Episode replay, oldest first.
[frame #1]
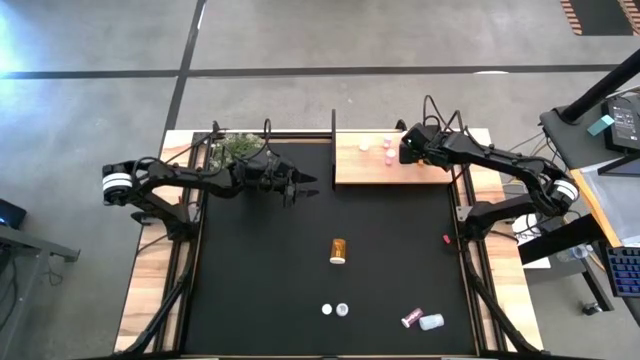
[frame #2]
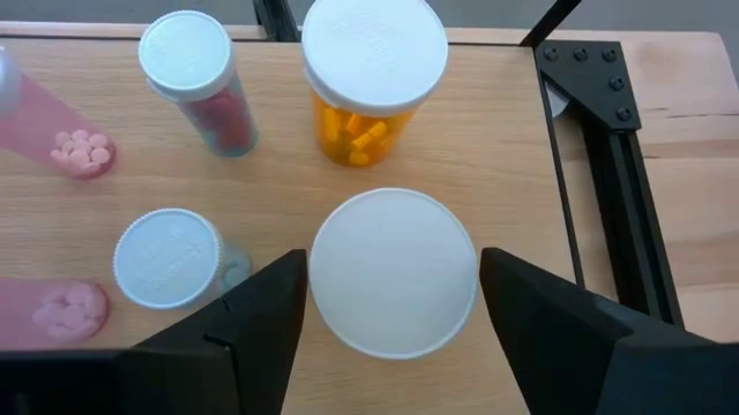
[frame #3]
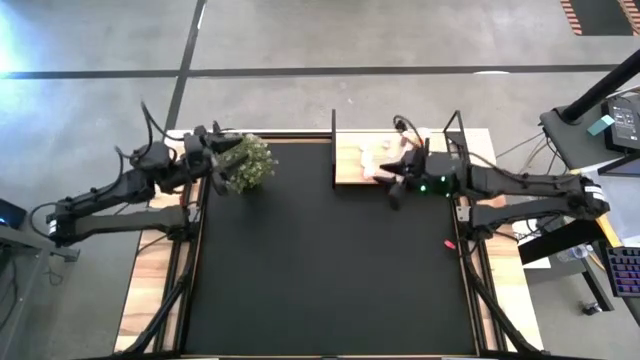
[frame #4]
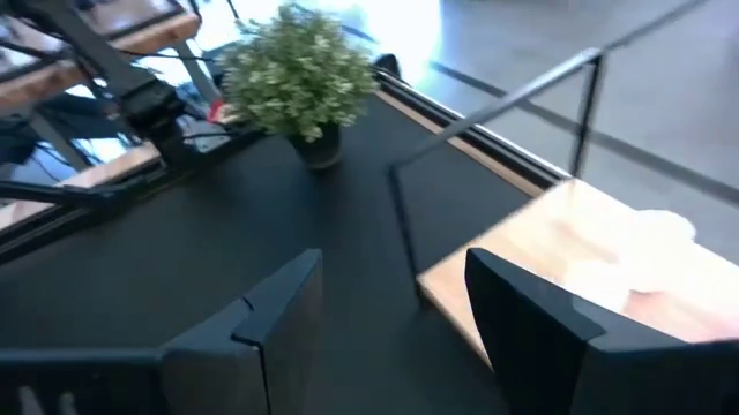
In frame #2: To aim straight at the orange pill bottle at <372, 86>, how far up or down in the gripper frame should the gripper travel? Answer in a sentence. The up/down move of the end effector in its own frame that lines it up with the orange pill bottle at <372, 86> is 5.0 centimeters up.
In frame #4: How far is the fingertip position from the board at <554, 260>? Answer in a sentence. The gap between the jaw tips and the board at <554, 260> is about 26.0 centimeters.
